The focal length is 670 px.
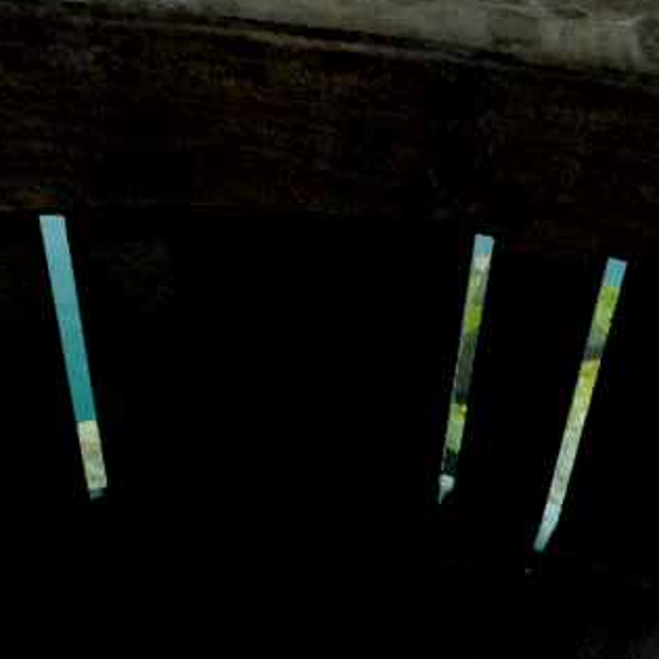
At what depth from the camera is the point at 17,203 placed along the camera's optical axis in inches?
59.1

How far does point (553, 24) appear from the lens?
1.26 metres

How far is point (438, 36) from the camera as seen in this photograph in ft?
4.40

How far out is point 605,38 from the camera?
48.6 inches

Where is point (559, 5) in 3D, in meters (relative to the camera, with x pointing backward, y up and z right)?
(-1.30, 0.67, 0.48)

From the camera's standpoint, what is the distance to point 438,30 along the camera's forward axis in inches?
52.5

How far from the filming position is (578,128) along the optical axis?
53.9 inches

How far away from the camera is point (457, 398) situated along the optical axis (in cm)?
1766

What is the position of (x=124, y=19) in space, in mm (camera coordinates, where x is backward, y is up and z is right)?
(-1378, 597, -372)

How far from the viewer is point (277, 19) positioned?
4.44ft

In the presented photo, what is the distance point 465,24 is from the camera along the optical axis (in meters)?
1.31
